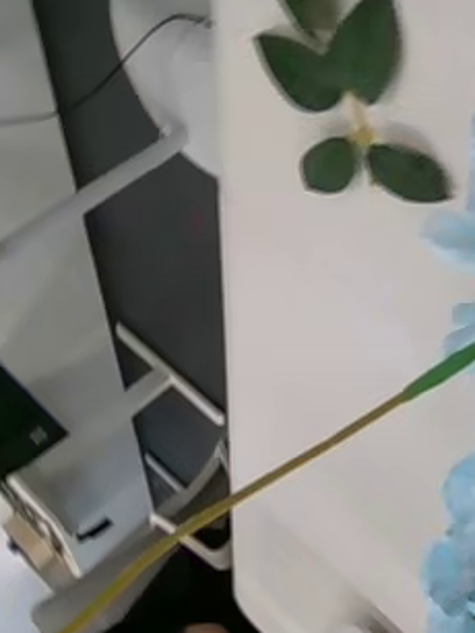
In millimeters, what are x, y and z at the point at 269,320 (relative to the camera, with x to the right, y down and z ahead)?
(23, 3, 591)

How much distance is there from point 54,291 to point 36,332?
172 millimetres

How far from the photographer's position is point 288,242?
0.507m

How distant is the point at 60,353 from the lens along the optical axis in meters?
3.066

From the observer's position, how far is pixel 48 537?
9.602ft

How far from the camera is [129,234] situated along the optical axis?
2.577 m

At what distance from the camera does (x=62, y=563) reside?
299.5cm

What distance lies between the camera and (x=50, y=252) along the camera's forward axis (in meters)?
2.721

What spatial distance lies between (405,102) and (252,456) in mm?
490

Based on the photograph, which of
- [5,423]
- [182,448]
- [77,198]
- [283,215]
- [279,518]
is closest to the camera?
[283,215]

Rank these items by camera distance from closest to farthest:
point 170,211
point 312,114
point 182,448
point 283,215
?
1. point 312,114
2. point 283,215
3. point 170,211
4. point 182,448

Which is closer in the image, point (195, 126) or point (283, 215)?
point (283, 215)

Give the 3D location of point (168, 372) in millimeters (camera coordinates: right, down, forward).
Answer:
(-257, 208, 3017)

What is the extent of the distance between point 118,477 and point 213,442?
0.959m

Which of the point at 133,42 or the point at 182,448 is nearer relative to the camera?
the point at 133,42

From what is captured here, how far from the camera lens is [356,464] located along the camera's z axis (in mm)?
628

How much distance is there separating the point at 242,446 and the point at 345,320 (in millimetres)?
315

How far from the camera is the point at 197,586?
1457 millimetres

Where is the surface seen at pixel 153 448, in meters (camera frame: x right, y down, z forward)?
(-0.399, 0.632, 3.864)

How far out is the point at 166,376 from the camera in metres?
3.016

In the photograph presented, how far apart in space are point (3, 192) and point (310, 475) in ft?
6.299

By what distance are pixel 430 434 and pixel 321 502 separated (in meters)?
0.232

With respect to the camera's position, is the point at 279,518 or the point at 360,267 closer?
the point at 360,267
